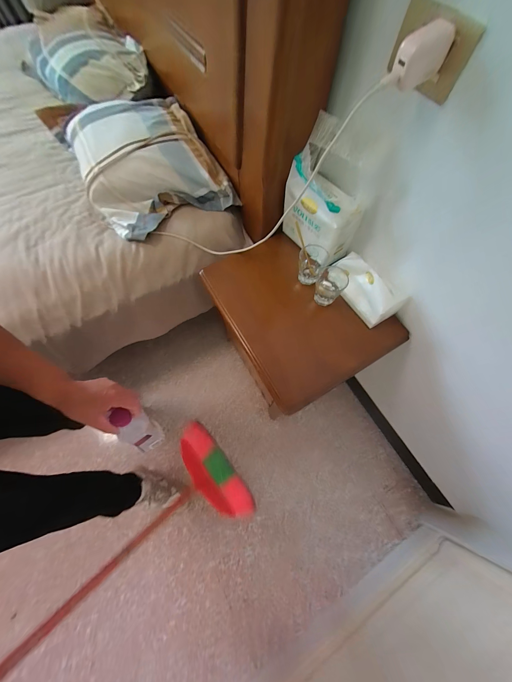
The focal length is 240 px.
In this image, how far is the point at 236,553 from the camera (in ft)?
2.618

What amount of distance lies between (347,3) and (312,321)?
57.2 cm

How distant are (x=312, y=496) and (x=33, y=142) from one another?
1.615 m

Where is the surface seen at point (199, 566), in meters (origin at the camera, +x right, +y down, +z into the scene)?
(-0.188, 0.749, 0.784)

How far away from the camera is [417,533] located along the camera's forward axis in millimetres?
787

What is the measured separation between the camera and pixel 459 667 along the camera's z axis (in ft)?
1.561

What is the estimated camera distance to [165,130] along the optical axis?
26.43 inches

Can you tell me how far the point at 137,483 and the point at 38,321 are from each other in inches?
21.87

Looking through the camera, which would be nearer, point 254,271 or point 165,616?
point 254,271

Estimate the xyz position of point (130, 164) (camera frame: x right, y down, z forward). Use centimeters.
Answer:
(-34.1, -48.0, 64.0)

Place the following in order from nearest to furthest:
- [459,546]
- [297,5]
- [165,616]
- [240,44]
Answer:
[297,5], [240,44], [459,546], [165,616]

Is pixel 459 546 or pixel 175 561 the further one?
pixel 175 561

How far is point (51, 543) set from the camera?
808 millimetres

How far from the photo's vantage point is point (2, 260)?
619 mm

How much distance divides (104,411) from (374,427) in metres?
0.955

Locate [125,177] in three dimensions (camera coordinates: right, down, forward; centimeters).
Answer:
(-36.4, -45.7, 66.0)

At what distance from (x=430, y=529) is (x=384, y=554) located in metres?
0.172

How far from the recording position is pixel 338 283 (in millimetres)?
606

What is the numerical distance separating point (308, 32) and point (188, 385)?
1.011m

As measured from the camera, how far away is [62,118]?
793mm

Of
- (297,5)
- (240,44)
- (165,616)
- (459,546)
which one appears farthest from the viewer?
(165,616)

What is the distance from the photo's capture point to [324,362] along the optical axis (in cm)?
60.6
